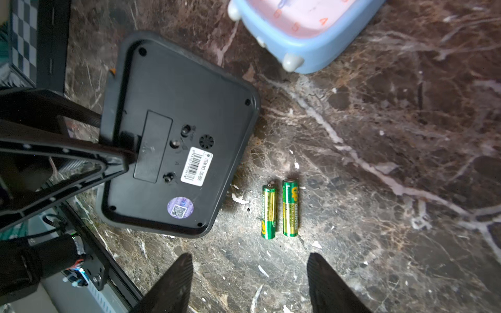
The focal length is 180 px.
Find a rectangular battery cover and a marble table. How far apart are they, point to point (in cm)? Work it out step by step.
Rectangular battery cover: at (153, 146), depth: about 14.1 cm
Marble table: at (380, 162), depth: about 13.4 cm
Gap across the image: about 17.7 cm
Depth gap = 14.1 - 13.4 = 0.7 cm
Straight-line distance = sqrt(gap across the image^2 + depth gap^2) = sqrt(17.7^2 + 0.7^2) = 17.7 cm
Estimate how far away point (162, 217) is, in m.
0.162
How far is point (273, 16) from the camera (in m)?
0.112
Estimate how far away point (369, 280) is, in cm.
14.6
